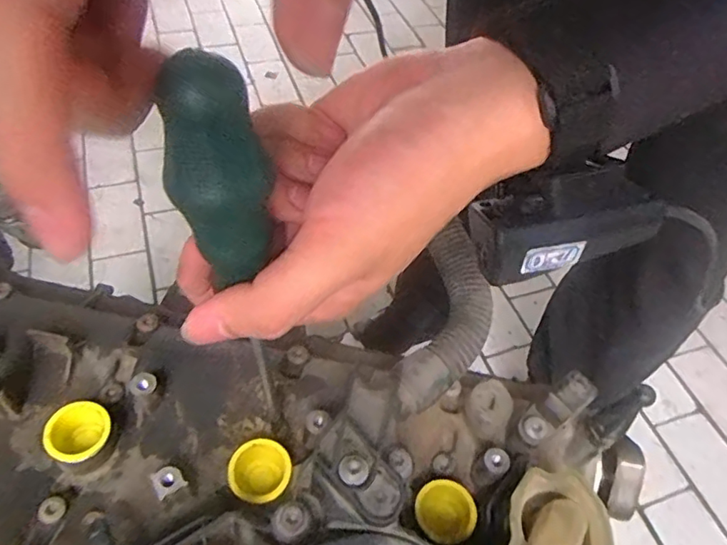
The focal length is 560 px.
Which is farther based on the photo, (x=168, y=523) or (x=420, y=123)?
(x=168, y=523)

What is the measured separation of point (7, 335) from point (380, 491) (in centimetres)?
21.7

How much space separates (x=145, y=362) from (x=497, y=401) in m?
0.19

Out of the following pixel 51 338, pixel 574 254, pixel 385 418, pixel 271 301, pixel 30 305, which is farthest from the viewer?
pixel 30 305

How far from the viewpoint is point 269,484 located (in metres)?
0.27

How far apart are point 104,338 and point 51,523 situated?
9.6cm

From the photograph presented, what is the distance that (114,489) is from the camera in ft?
0.86

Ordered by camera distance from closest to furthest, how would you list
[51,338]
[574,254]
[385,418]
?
1. [574,254]
2. [385,418]
3. [51,338]

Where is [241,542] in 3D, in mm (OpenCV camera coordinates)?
(-50, 111, 229)

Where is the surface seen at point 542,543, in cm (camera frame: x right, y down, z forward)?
(7.1, 10.7, 22.1)

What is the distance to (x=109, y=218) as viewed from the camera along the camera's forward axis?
107.8 centimetres

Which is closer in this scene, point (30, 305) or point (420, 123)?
point (420, 123)

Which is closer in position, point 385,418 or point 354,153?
point 354,153

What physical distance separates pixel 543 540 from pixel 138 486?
0.18 m

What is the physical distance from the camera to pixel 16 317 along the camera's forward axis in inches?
12.20

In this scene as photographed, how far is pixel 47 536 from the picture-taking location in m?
0.25

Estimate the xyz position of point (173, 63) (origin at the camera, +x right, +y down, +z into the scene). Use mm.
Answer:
(-51, -56, 150)

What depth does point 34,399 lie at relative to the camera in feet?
0.92

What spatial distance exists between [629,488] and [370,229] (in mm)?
220

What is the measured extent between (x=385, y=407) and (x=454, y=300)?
76mm

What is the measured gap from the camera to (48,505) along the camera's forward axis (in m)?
0.25

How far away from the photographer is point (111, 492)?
0.857 feet

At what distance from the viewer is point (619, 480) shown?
298mm
